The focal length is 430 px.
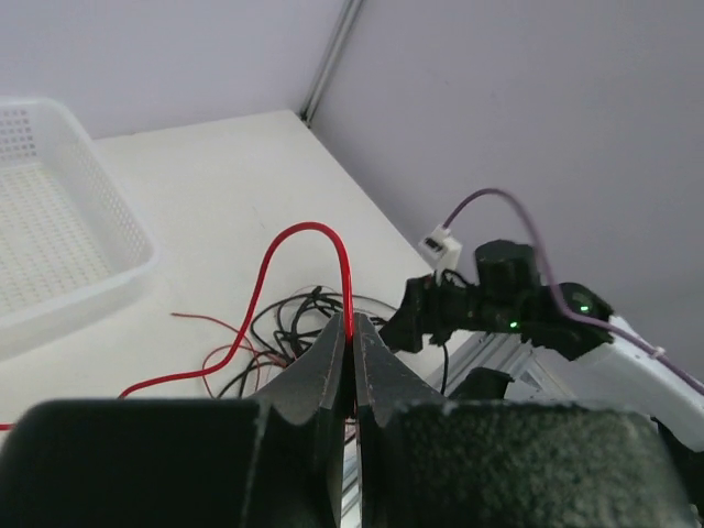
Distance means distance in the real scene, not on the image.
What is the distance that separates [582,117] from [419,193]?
37.2 cm

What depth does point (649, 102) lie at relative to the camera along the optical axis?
65.4 centimetres

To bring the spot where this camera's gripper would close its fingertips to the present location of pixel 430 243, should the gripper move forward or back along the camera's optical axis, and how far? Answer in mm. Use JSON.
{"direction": "forward", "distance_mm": 443}

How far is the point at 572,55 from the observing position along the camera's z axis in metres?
0.700

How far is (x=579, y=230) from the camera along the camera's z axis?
79.3 cm

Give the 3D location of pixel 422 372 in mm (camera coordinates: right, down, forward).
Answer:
(127, 188, 800)

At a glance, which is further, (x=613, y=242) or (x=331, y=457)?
(x=613, y=242)

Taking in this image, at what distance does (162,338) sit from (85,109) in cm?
41.8

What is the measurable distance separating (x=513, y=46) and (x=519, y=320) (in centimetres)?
51.7

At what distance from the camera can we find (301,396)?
0.077 metres

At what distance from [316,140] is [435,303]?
640 mm

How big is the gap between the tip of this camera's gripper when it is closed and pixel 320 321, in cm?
62.4

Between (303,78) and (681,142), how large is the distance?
771 mm

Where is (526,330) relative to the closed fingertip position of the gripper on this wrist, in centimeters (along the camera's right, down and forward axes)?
(20.9, 5.5, 37.0)

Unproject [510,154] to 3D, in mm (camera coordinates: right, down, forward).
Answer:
(301, -224, 826)

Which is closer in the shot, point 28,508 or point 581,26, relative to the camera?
point 28,508

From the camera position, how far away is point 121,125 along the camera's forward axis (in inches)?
31.20

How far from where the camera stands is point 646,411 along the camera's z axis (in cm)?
51.9

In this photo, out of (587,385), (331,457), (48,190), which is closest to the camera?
(331,457)

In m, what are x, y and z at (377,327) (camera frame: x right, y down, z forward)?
(0.044, 0.106, 0.813)

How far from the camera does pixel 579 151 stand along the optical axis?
2.443 ft

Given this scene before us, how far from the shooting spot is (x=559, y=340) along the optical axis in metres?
0.500

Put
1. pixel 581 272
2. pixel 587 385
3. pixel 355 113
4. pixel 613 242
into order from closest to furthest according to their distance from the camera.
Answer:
pixel 613 242, pixel 581 272, pixel 587 385, pixel 355 113

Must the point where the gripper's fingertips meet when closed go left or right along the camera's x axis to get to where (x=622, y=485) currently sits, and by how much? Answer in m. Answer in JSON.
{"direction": "right", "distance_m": 0.020}

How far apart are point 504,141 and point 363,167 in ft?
1.213

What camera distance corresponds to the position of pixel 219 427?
0.106ft
